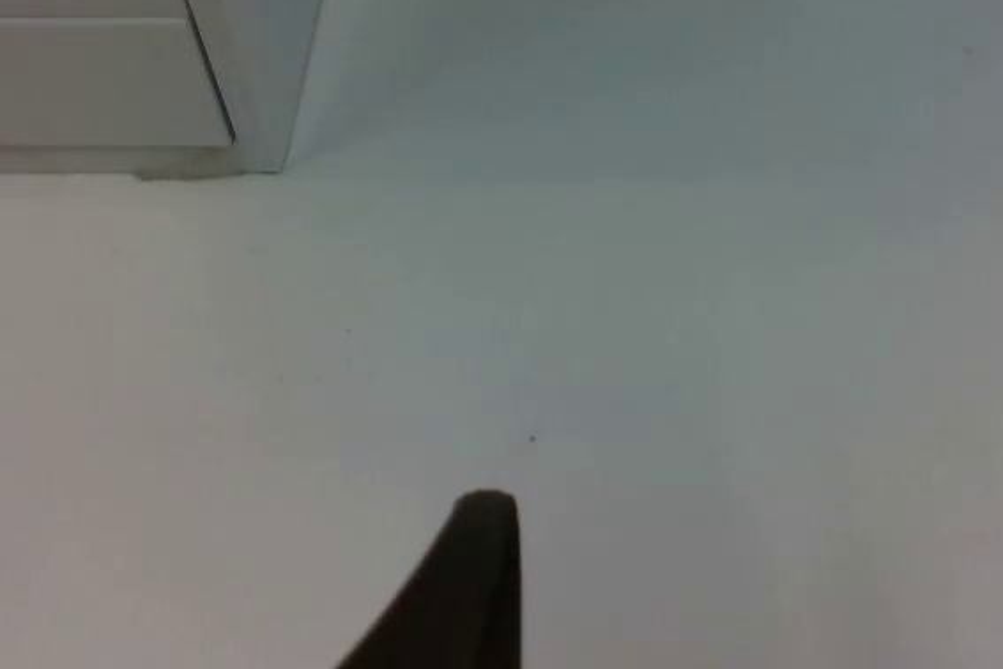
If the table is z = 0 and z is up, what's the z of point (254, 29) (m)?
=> 0.074
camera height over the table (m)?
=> 0.384
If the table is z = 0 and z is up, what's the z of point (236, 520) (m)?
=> 0.000
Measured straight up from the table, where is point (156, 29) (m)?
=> 0.093
